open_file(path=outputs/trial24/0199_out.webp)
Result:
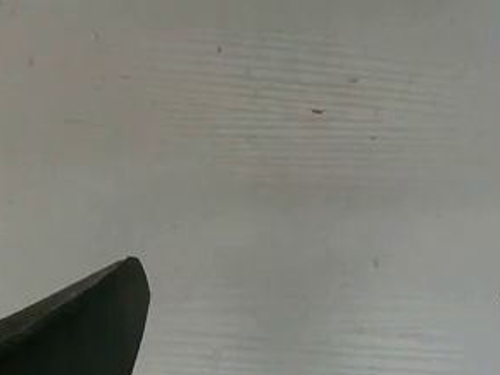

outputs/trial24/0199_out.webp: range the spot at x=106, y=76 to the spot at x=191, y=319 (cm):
11.4
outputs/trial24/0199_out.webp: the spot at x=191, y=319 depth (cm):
31.3
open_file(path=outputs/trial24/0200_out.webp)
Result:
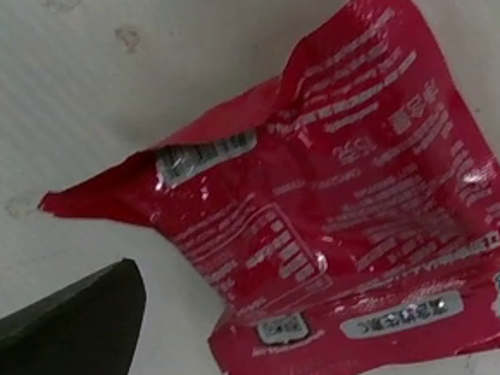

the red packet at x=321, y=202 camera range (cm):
14.9
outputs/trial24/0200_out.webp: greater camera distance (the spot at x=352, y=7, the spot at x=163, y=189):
spot at x=163, y=189
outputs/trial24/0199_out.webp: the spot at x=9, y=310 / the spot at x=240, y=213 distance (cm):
11.1
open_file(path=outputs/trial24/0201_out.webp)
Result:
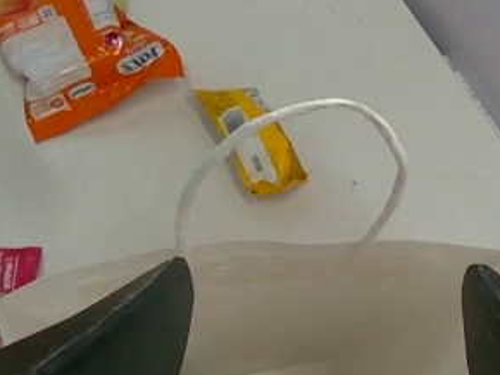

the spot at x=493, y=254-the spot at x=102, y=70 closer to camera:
spot at x=493, y=254
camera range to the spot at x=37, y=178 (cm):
56.3
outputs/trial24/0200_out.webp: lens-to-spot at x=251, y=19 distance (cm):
14.0
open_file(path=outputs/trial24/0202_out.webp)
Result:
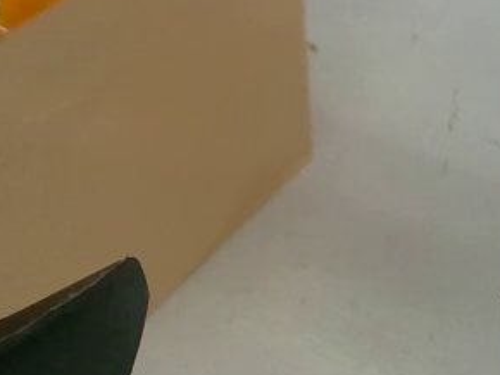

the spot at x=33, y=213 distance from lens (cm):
25.2
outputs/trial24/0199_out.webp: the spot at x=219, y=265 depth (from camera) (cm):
31.2
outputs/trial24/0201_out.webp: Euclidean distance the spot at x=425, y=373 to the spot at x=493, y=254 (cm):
10.0
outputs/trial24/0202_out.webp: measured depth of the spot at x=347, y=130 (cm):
46.0
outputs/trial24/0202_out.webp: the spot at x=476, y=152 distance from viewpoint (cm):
44.3
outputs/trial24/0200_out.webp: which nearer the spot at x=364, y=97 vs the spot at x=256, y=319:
spot at x=364, y=97
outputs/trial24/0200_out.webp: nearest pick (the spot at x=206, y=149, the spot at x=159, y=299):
spot at x=206, y=149
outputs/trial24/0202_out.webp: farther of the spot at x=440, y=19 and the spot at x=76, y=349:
spot at x=440, y=19
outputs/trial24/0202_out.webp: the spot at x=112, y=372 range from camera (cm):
13.4
